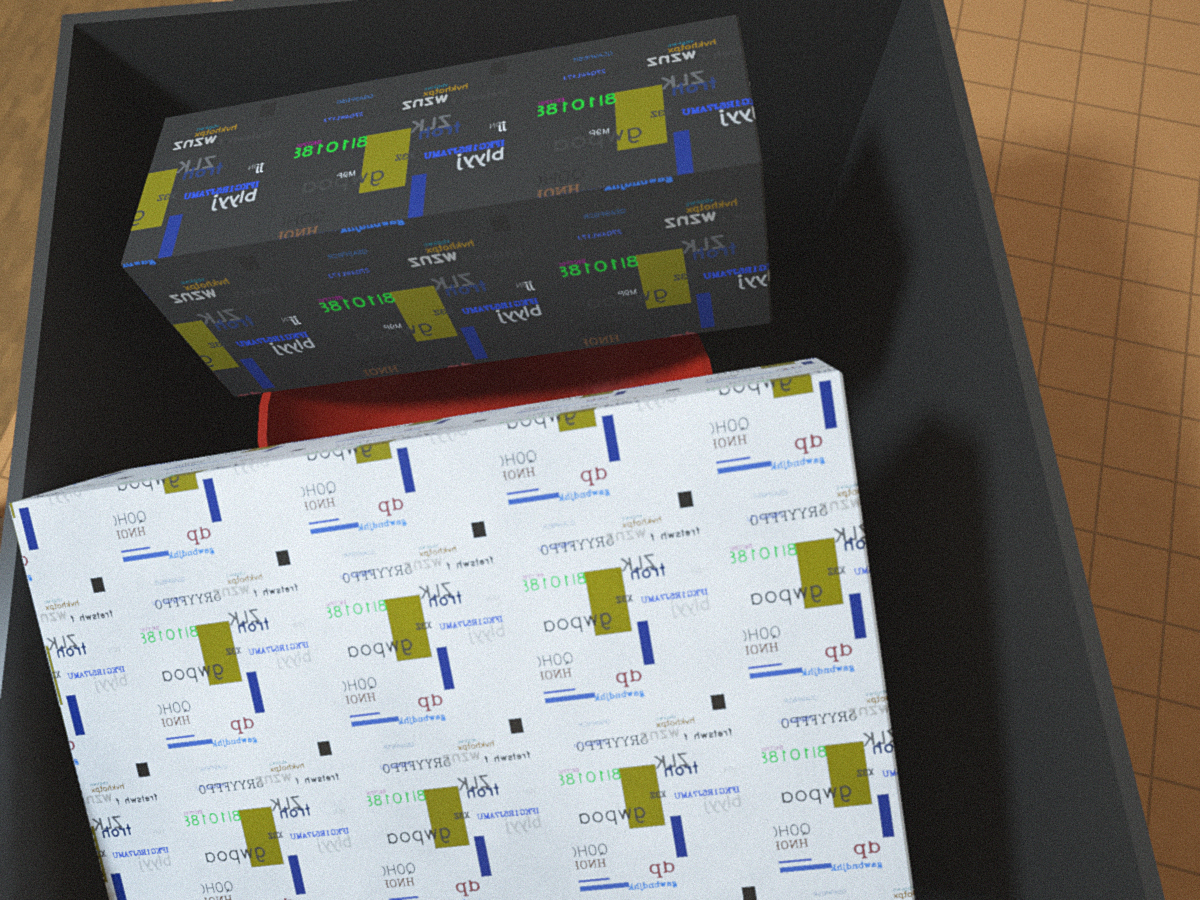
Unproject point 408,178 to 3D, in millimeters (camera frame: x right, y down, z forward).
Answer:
(-58, -82, 301)

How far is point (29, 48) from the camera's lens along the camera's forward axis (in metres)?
1.734

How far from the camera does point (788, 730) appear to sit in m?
0.257

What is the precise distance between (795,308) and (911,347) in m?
0.159

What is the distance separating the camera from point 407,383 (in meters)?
0.408

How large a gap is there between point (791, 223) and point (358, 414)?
0.797 feet

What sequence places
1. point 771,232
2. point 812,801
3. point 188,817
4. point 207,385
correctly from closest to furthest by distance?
1. point 812,801
2. point 188,817
3. point 207,385
4. point 771,232

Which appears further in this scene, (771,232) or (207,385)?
(771,232)

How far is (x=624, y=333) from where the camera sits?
340mm

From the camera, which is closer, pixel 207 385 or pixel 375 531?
pixel 375 531

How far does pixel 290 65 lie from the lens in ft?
1.207

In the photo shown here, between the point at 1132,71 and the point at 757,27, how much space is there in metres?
0.347

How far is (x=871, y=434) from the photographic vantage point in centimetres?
45.1

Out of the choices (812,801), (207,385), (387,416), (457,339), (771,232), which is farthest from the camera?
(771,232)

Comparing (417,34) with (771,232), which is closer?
(417,34)

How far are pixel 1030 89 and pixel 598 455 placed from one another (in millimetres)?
474

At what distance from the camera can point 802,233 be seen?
51.3cm

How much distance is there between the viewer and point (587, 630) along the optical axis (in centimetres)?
25.9

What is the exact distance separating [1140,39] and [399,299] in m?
0.518

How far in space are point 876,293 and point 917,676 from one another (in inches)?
6.39

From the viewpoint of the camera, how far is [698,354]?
373 millimetres

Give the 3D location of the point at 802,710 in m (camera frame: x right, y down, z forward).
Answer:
(0.052, 0.067, 0.256)

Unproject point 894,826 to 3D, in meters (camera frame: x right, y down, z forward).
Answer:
(0.076, 0.098, 0.258)
